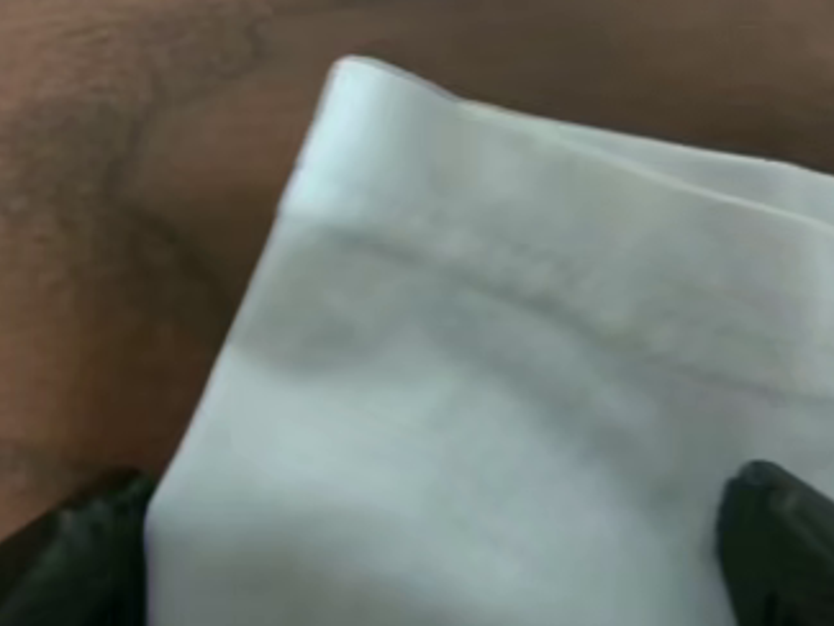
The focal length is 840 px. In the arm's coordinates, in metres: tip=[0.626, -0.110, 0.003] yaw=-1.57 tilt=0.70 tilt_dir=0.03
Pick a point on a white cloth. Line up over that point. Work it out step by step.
White cloth: at (576, 314)
Spot straight below the gripper: (435, 507)
Error right in the picture ≈ 0.016 m
Error up in the picture ≈ 0.022 m
Picture right, in the arm's axes = (cos(yaw), sin(yaw)) = (cos(-1.57), sin(-1.57)) = (0.001, -1.000)
Picture up, in the arm's axes = (-sin(yaw), cos(yaw)) = (1.000, 0.001)
Move = error right × picture right + error up × picture up = 0.016 × (0.001, -1.000) + 0.022 × (1.000, 0.001) = (0.022, -0.016) m
Target = tip + move = (0.626, -0.110) + (0.022, -0.016) = (0.648, -0.126) m
Length of the move = √(0.022² + (-0.016)²) = 0.027 m
Lined up before the move (within 0.02 m)? 0.027 ≥ 0.02, so no
